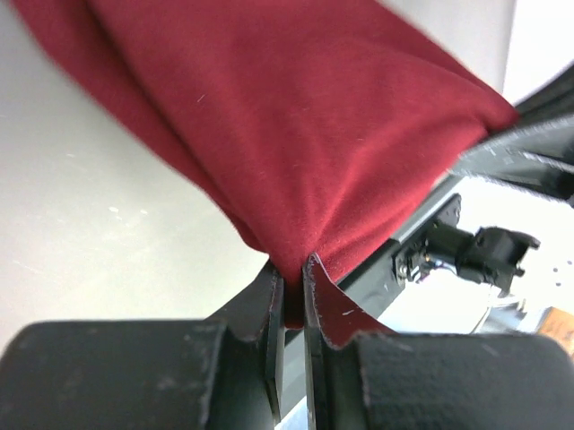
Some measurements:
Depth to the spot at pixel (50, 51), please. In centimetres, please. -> 18.4 centimetres.
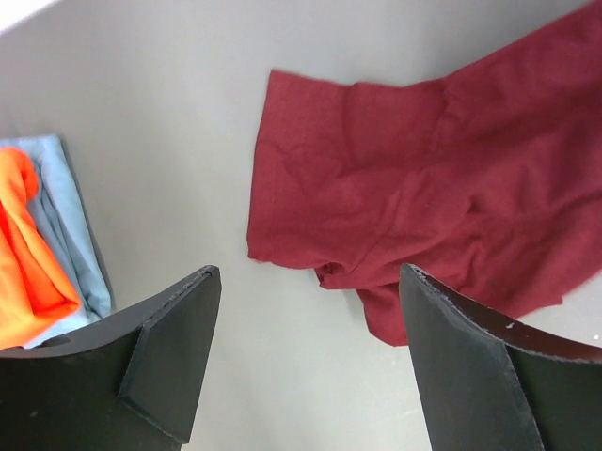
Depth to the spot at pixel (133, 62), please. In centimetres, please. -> 36.4 centimetres.
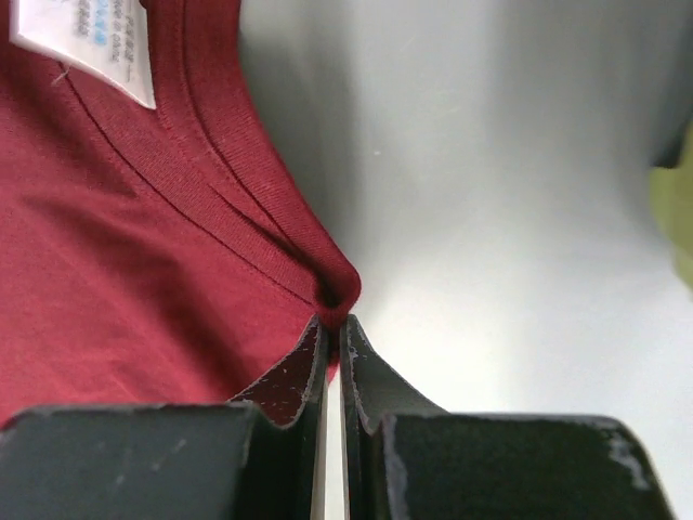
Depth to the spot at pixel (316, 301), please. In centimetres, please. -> 15.1 centimetres.
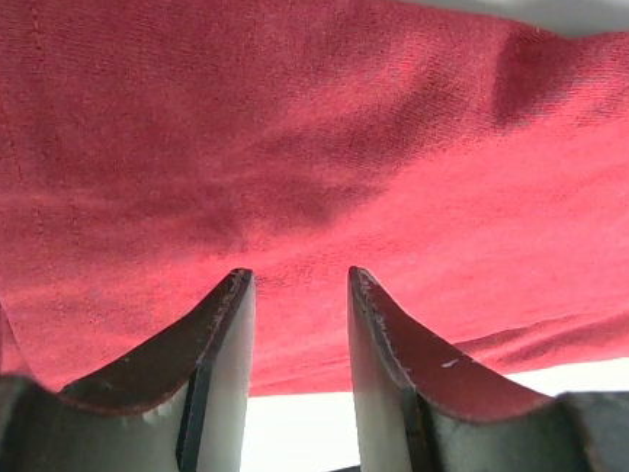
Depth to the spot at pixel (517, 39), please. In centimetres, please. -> 12.6 centimetres.
